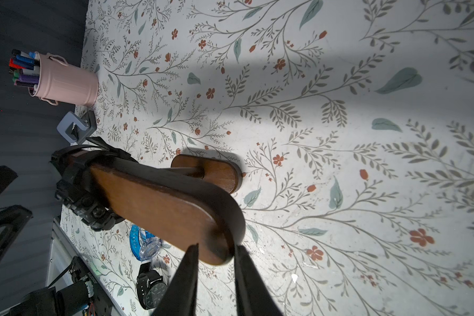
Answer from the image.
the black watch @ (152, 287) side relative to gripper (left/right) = left
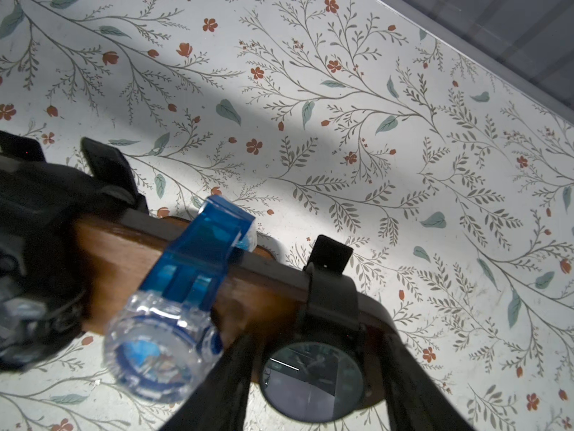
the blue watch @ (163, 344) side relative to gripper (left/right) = left
